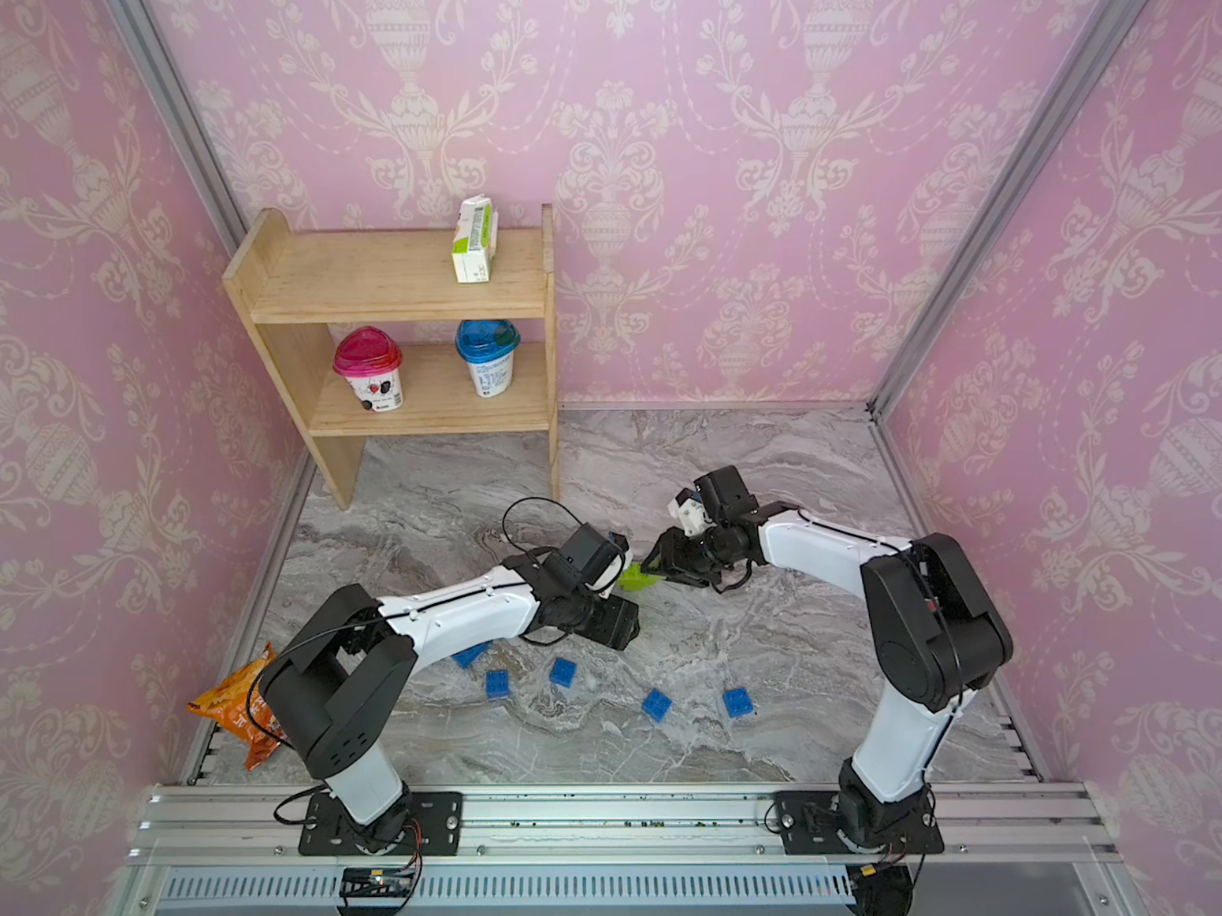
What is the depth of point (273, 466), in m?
1.105
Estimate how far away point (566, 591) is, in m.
0.659
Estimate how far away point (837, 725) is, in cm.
83.2
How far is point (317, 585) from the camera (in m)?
0.977
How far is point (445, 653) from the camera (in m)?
0.544
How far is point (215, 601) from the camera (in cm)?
92.4
